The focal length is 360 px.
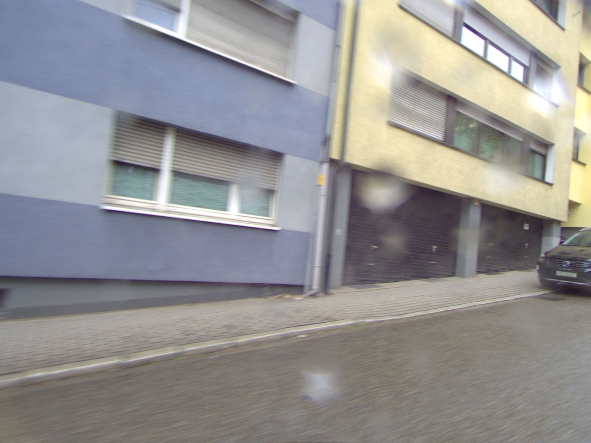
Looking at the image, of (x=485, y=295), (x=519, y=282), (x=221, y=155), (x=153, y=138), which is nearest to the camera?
(x=153, y=138)

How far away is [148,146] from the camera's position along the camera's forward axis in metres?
6.11

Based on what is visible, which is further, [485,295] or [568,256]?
[568,256]

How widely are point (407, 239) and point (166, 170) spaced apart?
6238 millimetres

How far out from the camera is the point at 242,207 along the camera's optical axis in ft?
23.0

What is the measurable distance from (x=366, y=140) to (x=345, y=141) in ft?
2.00

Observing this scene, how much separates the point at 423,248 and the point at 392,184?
211 cm

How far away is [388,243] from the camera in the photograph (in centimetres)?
922

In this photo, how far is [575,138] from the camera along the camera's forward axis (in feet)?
48.4

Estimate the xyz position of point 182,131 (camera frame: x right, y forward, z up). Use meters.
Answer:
(-1.93, 6.40, 1.48)

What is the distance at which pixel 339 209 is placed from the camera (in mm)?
8107

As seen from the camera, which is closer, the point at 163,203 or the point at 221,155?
the point at 163,203

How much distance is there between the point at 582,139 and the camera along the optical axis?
1456 cm

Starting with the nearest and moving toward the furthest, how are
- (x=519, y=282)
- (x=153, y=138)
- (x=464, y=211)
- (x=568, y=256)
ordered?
(x=153, y=138), (x=568, y=256), (x=519, y=282), (x=464, y=211)

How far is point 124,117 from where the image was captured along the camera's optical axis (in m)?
5.92

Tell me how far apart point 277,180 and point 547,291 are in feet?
23.7

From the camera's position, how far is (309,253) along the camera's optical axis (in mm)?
7260

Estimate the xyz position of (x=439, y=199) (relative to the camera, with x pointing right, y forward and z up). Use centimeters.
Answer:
(412, 1014, 60)

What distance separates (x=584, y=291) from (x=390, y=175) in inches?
216

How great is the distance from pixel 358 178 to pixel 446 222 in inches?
143

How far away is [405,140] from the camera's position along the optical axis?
8830 millimetres

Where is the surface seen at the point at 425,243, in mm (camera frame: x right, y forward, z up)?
(3656, 9960, -591)
